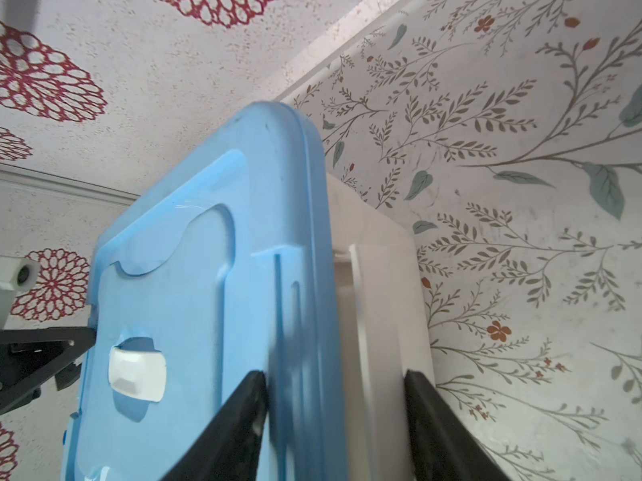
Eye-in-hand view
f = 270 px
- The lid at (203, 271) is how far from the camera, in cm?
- Roughly 13.6 centimeters from the viewpoint.
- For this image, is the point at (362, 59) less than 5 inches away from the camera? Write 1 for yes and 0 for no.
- 0
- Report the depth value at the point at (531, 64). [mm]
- The point at (531, 64) sits about 202 millimeters away.
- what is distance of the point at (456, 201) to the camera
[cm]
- About 22.9 centimeters from the camera.
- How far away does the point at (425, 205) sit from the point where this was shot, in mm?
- About 248 millimeters.
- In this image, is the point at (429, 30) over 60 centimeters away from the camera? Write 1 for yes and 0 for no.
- 0
